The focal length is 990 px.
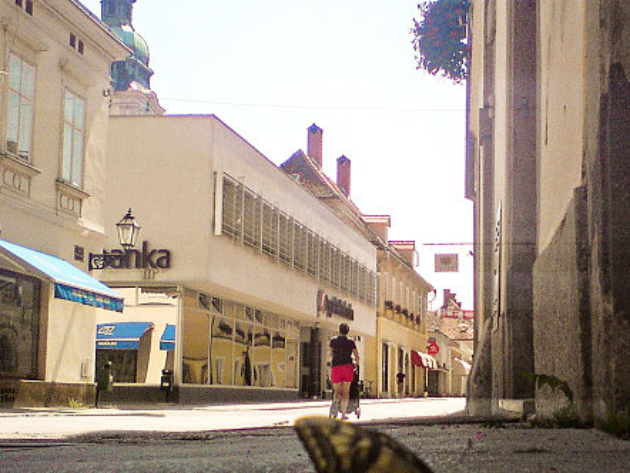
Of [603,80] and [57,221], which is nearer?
[603,80]

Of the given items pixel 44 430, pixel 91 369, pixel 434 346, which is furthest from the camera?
pixel 434 346

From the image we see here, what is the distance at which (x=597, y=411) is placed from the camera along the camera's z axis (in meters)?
4.19

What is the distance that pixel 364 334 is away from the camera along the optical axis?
42502mm

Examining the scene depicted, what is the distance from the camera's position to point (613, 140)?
401 centimetres

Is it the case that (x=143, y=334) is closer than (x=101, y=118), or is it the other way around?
(x=101, y=118)

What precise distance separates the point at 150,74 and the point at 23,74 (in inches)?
2583

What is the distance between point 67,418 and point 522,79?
6.44 meters

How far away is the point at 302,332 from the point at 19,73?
67.8 ft

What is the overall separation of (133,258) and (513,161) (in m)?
15.2

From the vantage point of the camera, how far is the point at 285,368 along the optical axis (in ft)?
106

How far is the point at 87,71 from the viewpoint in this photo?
18.1 metres

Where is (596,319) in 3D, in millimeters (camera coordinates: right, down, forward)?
(1205, 357, 4154)

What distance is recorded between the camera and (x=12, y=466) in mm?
3055

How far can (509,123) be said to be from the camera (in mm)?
9013

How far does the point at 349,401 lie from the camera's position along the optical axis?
1539cm

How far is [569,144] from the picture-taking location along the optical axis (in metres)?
5.42

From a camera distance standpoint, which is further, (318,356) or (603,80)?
(318,356)

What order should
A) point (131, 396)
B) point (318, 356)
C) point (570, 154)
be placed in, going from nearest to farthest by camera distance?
point (570, 154), point (131, 396), point (318, 356)

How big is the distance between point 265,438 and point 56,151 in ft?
41.9

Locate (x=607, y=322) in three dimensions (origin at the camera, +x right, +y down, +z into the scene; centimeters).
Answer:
(119, 35, 393)

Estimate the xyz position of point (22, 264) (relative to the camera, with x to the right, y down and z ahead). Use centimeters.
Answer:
(-429, 41, 1476)

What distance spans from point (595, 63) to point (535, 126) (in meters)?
4.30
